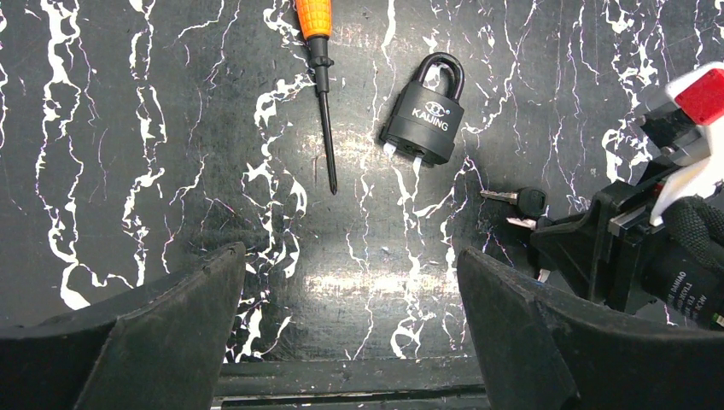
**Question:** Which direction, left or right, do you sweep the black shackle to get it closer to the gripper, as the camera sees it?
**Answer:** left

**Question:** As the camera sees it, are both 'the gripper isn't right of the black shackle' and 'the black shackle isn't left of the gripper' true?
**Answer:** yes

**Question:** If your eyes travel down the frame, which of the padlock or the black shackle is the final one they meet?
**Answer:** the padlock

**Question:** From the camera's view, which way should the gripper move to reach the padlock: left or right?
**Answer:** right

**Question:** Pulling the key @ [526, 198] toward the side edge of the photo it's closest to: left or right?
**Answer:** right

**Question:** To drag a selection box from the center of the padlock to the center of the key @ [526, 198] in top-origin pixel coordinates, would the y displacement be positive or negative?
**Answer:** positive

